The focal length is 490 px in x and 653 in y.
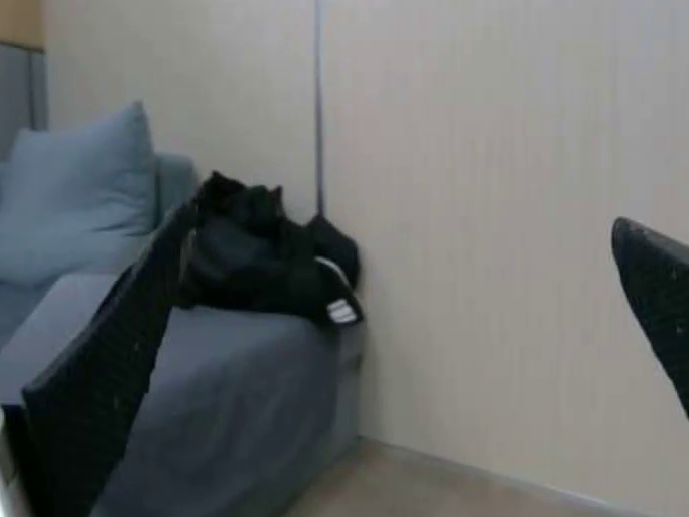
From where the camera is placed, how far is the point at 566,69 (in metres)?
0.926

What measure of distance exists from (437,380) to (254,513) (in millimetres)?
461

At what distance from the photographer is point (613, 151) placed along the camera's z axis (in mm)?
899

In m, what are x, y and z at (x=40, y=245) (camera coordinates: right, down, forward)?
(-0.755, -0.024, 1.249)

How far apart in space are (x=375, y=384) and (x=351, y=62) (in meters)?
0.580

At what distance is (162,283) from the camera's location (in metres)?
0.107

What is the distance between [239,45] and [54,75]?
84.0 centimetres

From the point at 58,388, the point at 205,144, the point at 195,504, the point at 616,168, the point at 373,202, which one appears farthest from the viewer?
the point at 205,144

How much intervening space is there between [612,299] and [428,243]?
1.251 ft

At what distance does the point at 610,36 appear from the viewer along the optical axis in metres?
0.883

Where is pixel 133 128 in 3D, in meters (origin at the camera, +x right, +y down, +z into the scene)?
(-0.526, -0.243, 1.244)

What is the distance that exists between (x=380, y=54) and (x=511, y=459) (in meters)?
0.733

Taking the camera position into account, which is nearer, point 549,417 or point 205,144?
point 549,417

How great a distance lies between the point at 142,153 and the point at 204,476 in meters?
0.750

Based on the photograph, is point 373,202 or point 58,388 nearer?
point 58,388

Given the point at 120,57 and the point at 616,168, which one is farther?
the point at 120,57

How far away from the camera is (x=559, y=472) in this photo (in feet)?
3.277

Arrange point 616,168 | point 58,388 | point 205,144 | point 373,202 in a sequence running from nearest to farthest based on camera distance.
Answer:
point 58,388 < point 616,168 < point 373,202 < point 205,144

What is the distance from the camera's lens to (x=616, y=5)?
0.874 m

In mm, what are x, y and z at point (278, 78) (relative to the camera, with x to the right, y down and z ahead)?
(-166, -344, 1256)

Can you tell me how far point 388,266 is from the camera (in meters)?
1.151

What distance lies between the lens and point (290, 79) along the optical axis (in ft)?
4.070

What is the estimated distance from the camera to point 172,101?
4.744 ft
